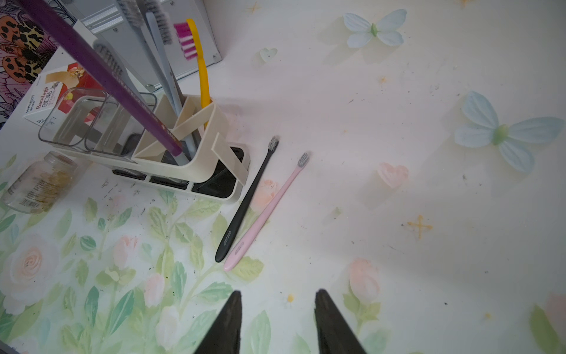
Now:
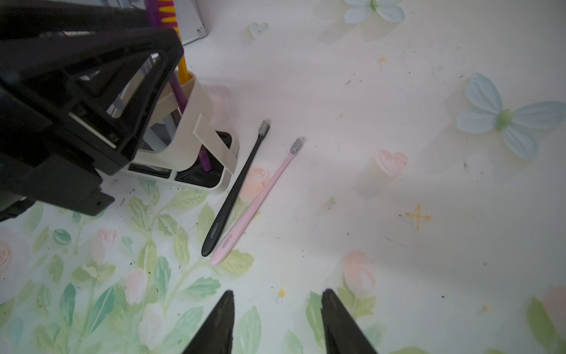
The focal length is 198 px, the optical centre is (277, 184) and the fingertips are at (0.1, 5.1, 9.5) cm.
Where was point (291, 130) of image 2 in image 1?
[298, 145]
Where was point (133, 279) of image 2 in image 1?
[152, 283]
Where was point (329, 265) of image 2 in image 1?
[335, 272]
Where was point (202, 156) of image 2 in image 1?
[218, 169]
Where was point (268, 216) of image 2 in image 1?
[278, 225]
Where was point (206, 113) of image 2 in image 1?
[223, 131]
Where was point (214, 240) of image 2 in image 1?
[227, 247]
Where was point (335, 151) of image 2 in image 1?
[340, 164]
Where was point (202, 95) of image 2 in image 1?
[220, 116]
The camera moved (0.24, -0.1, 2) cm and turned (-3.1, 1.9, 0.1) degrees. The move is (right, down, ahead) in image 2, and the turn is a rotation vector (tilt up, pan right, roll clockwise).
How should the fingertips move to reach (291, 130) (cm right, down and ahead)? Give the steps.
Match in image 1: (298, 145)
Lens distortion: small
Corrected for the turn = (298, 145) rotated by (3.1, -1.9, -0.1) degrees = (292, 134)
Shift in y = 134 - 130 = 4 px, too small to triangulate
Depth ≈ 28.1 cm
Right of the camera ≈ 1.9 cm
Down from the camera ≈ -7.2 cm
Offset = (right, down, depth) - fingertips = (1.9, -7.2, 28.1) - (0.1, 5.1, 9.5) = (1.8, -12.3, 18.6) cm
Is that point where the fingertips would close? no
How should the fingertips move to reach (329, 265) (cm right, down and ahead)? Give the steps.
Match in image 1: (335, 272)
Lens distortion: small
Corrected for the turn = (335, 272) rotated by (3.1, -1.9, -0.1) degrees = (327, 259)
Shift in y = 259 - 265 = -6 px, too small to triangulate
Depth ≈ 22.6 cm
Right of the camera ≈ 5.9 cm
Down from the camera ≈ 8.6 cm
Offset = (right, down, depth) - fingertips = (5.9, 8.6, 22.6) - (0.1, 5.1, 9.5) = (5.8, 3.5, 13.1) cm
Is that point where the fingertips would close? no
